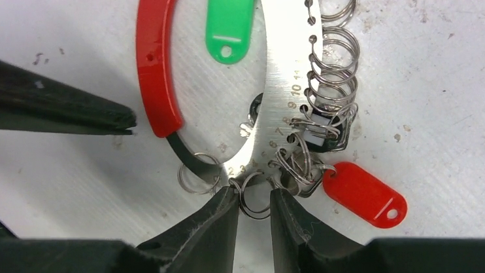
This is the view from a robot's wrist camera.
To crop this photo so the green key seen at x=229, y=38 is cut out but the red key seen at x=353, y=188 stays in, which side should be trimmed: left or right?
left
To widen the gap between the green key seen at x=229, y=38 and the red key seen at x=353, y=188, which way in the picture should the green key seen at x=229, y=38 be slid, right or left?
left
